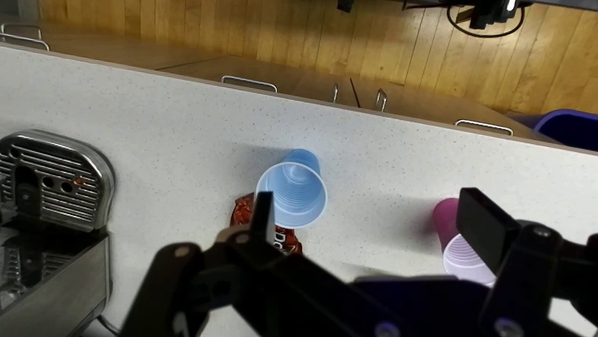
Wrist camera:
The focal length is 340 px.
1. Work out how far the countertop at <163, 141> is from the red packet at <288, 239>. Use millimetres.
~257 millimeters.
2. Which is the more distant of pixel <152, 279> and the countertop at <163, 141>?
The countertop at <163, 141>.
3. How far would I have to move to get from pixel <32, 307> to pixel <309, 150> in a straight line (millimetres)?
~435 millimeters.
4. What's the camera depth reading for the red packet at <288, 239> (millimetres)?
~515 millimeters.
5. Is pixel <309, 150> in excess of 900 millimeters from the lens?
Nope.
